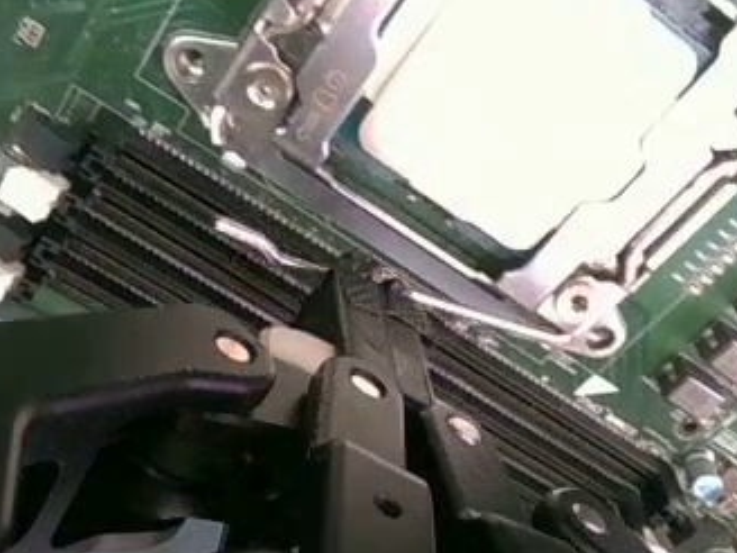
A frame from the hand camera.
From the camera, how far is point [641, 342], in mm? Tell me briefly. Point [641, 342] appears at a camera distance of 182 mm.
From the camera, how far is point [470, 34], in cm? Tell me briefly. The z-distance from the camera to point [470, 34] is 14.4 cm.
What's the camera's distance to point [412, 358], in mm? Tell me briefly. The camera sees point [412, 358] at a depth of 137 mm.
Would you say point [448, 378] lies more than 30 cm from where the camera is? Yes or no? no
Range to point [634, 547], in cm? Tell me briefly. Along the camera's viewing axis, point [634, 547] is 11.4 cm out.
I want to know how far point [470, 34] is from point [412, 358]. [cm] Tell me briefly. Between point [470, 34] and point [412, 358], the distance is 5.1 cm.
